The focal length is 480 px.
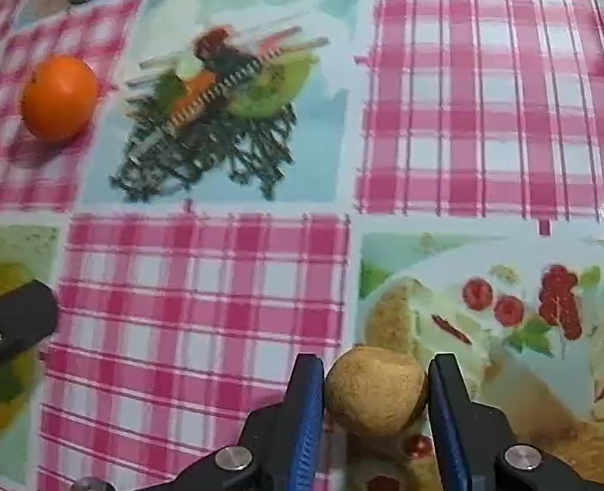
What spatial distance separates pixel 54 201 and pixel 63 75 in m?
0.056

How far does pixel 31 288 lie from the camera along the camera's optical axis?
0.143 m

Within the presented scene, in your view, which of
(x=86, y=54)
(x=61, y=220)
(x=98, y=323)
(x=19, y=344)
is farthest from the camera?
(x=86, y=54)

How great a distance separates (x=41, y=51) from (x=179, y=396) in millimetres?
219

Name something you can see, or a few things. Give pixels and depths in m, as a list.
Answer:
- small brown fruit (375, 390): 0.112 m

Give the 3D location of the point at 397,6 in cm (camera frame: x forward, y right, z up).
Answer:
(17.5, 3.6, 9.8)

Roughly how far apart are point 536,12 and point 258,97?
0.383 feet

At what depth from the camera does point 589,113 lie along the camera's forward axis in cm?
14.1

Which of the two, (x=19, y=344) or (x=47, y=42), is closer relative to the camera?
(x=19, y=344)

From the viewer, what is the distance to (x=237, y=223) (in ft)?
0.547

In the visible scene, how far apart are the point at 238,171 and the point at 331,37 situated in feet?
0.218

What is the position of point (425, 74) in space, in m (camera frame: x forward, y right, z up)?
(0.162, 0.044, 0.063)

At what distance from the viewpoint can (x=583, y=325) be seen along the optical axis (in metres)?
0.124

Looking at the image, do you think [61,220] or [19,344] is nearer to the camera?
[19,344]

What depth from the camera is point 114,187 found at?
18.9 cm

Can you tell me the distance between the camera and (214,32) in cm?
19.9

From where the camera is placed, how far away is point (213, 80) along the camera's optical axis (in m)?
0.190

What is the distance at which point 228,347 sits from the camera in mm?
155
